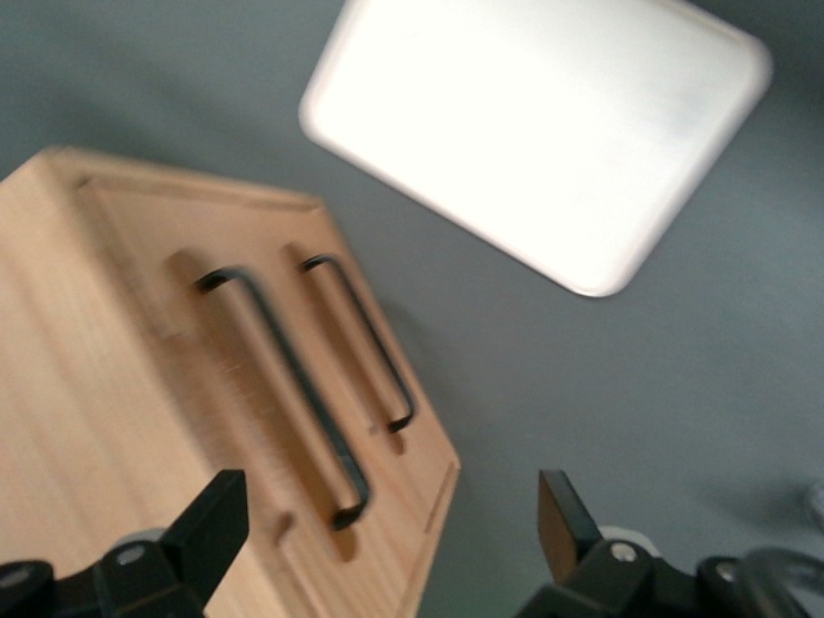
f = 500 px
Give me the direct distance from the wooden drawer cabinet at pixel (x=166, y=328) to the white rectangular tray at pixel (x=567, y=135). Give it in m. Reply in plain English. Somewhere around 0.406 m.
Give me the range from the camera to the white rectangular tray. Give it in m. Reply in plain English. Estimated at 0.489 m.
